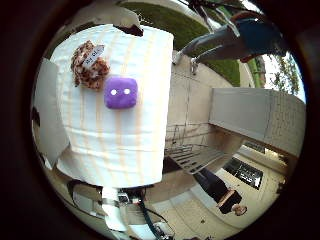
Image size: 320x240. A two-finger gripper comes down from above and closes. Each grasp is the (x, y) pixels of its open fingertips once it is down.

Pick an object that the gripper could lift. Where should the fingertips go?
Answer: [[104, 94], [140, 93]]

